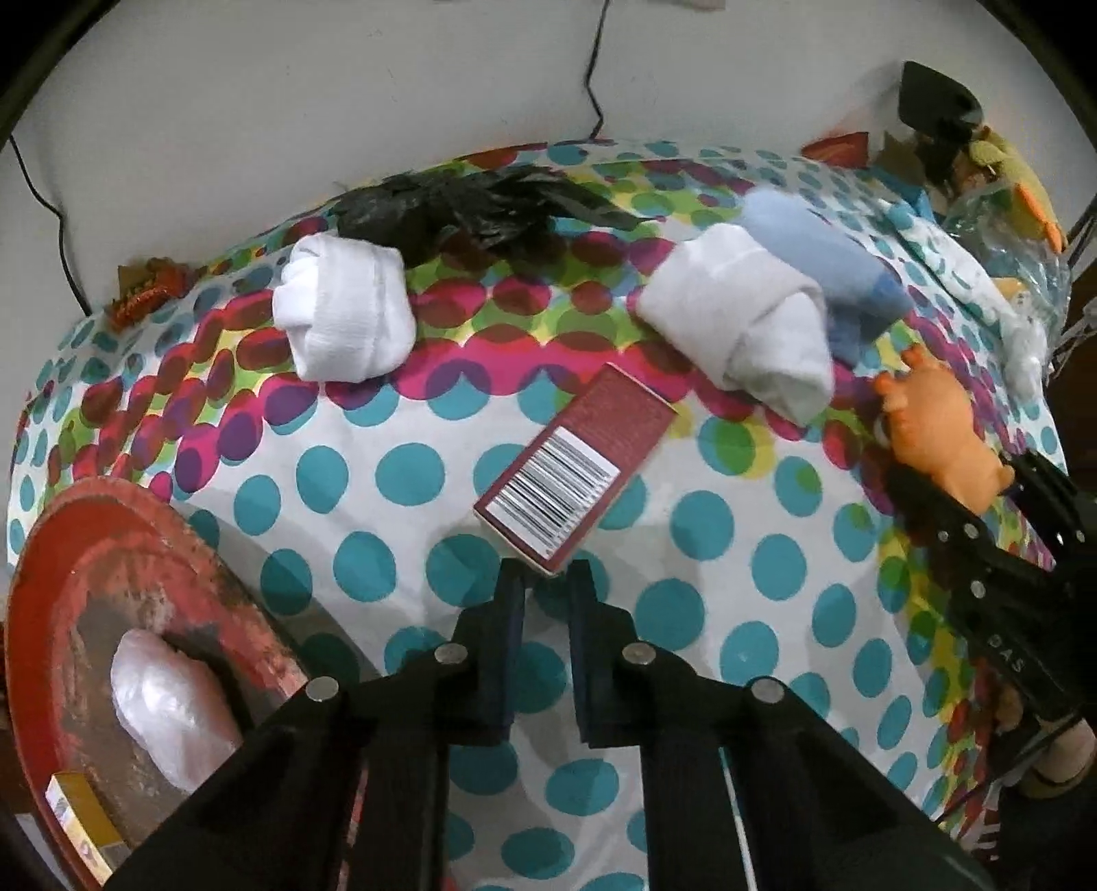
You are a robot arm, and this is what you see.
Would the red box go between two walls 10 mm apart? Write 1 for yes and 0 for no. 0
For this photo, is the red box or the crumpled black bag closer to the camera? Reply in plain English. The red box sits closer.
